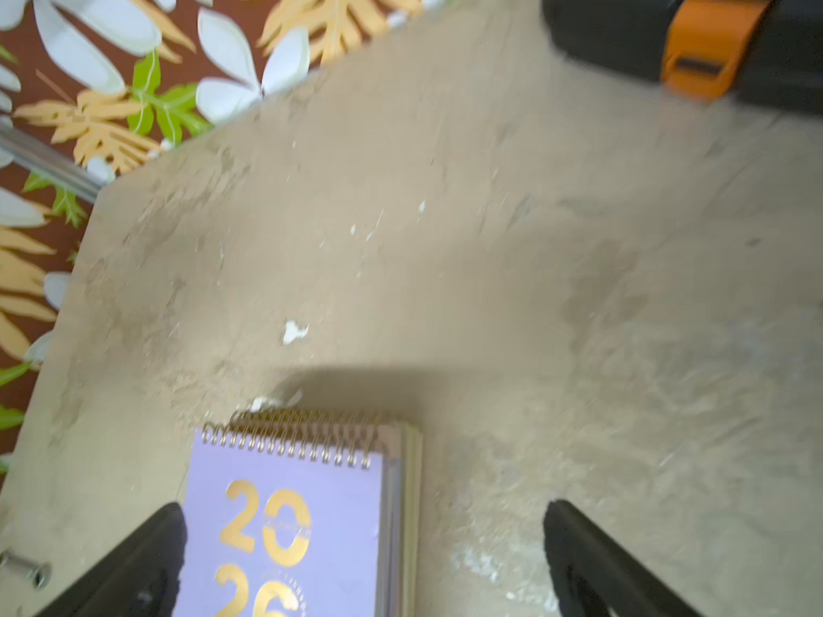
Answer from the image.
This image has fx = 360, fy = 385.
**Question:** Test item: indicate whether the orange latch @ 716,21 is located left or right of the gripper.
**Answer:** right

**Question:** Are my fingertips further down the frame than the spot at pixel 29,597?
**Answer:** no

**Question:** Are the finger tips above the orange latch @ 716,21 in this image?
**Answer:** no

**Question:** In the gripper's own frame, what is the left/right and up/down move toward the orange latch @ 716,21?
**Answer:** right by 0.185 m, up by 0.132 m

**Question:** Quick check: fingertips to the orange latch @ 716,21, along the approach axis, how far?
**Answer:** 0.175 m

